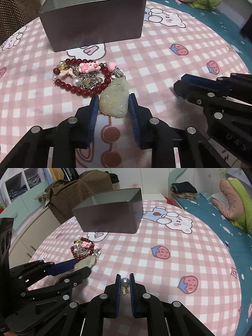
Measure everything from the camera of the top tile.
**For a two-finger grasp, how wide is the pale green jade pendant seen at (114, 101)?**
0.027 m.

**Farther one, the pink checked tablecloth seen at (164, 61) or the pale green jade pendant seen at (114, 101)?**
The pink checked tablecloth.

